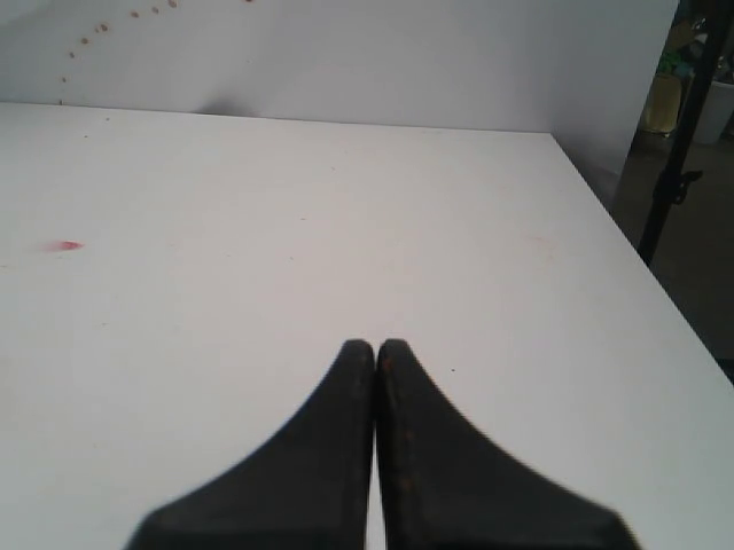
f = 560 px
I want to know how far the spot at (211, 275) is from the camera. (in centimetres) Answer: 43.5 centimetres.
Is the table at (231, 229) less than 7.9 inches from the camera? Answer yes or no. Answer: No.
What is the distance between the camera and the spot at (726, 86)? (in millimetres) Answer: 3031 millimetres.
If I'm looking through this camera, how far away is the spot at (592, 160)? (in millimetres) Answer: 739 millimetres.
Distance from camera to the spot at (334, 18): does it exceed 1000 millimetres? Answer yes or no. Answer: No.
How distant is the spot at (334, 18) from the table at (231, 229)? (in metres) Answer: 0.296 metres.
